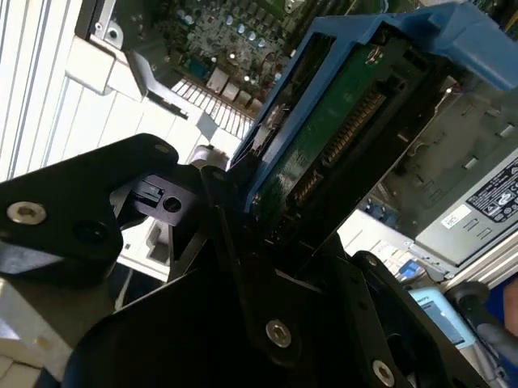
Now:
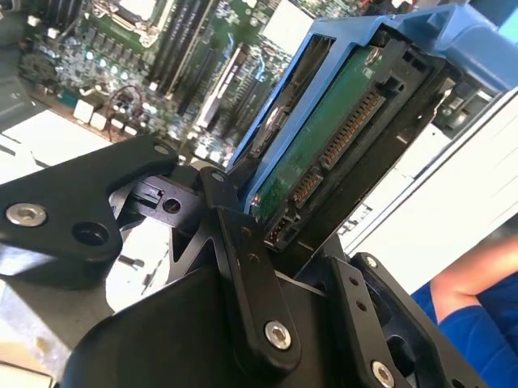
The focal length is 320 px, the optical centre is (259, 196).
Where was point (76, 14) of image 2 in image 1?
out of view
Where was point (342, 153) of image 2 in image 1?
moved
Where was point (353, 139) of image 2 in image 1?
moved
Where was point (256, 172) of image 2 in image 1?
moved
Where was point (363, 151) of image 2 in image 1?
moved
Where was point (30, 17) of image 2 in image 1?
out of view
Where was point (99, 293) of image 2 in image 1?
on the gripper
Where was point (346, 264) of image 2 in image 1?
on the gripper
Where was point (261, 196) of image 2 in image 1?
moved
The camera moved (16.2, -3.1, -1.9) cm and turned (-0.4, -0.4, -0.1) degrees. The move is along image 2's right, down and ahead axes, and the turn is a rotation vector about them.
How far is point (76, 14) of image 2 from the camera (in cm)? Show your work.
Same point in image 1: out of view, so can't triangulate
Depth ≈ 34.3 cm
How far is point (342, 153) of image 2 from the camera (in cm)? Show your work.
Same point in image 1: it moved, so can't triangulate
Depth ≈ 9.6 cm
